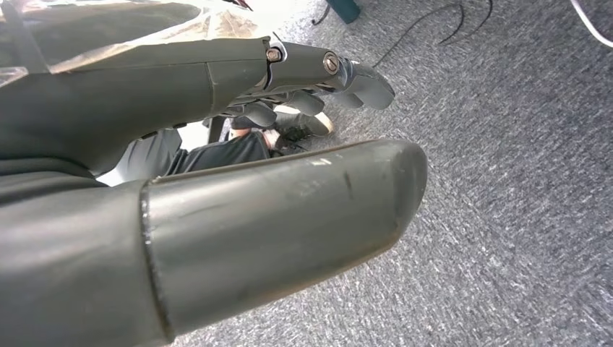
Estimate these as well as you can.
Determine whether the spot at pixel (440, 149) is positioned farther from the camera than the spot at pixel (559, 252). Yes
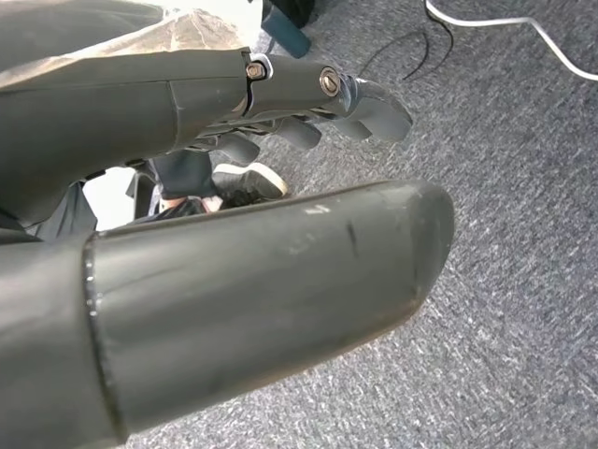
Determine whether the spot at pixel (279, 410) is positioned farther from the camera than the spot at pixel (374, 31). No
